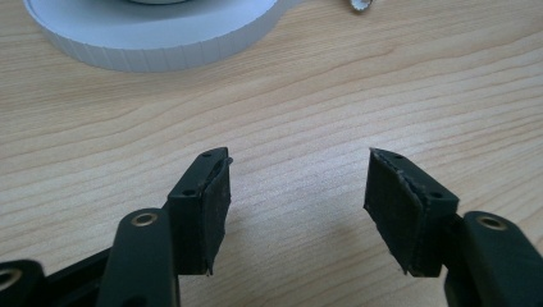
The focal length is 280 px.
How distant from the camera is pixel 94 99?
0.479 ft

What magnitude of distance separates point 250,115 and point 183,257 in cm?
8.7

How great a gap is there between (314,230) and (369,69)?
106mm

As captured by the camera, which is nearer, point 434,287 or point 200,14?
point 434,287

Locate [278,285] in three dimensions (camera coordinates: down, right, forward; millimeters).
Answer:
(49, 2, 102)

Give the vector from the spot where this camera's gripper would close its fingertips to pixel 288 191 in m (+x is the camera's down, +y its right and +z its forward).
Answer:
(0.009, -0.002, 0.009)

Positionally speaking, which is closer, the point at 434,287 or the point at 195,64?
the point at 434,287

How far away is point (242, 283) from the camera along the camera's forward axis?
10.2 centimetres

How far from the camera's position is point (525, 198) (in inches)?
4.93

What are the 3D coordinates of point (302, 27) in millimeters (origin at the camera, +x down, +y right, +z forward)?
(-85, 21, 187)

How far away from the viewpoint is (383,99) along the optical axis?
15.5 cm

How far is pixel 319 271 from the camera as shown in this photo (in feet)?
0.345

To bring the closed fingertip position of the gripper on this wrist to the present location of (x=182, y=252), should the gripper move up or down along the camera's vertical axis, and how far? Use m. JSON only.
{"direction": "down", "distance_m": 0.018}

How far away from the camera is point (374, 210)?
9.6cm

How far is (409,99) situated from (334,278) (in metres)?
0.107

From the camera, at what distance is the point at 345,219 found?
11.7 cm

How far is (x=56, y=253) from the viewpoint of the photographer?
0.105 meters

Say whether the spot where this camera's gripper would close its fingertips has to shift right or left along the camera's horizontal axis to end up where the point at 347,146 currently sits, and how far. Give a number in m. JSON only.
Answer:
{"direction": "right", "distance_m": 0.028}

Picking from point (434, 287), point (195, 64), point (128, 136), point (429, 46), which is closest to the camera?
point (434, 287)

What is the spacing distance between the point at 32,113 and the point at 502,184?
9.12 inches

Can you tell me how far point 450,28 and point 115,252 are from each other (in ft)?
0.770

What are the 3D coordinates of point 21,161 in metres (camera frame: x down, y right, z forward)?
(0.004, -0.113, 0.125)

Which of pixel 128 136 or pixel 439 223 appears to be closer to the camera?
pixel 439 223

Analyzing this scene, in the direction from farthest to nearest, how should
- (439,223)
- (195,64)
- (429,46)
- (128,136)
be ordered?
(429,46) > (195,64) > (128,136) > (439,223)

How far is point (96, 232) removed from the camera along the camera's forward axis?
0.110 m

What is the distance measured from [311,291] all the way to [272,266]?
0.017 meters

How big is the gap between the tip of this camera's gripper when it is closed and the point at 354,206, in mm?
31
